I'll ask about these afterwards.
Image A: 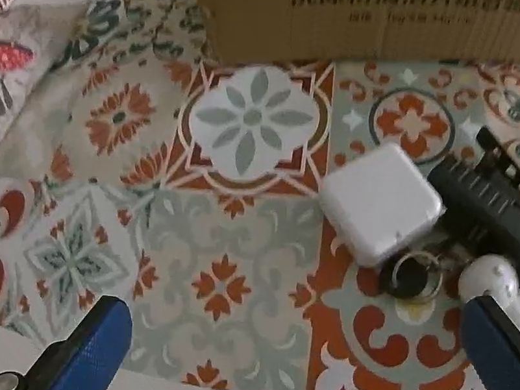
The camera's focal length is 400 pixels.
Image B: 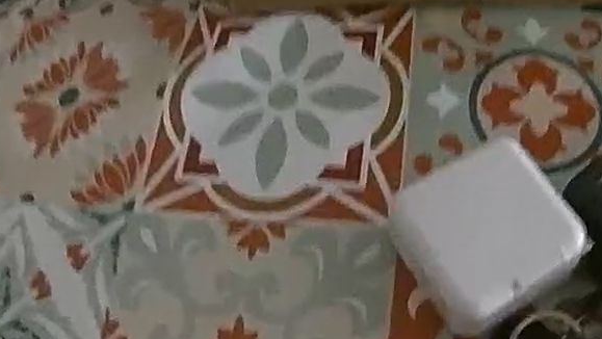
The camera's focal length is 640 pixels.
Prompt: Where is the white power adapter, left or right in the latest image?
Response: Right.

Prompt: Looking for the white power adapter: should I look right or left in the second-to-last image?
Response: Right.

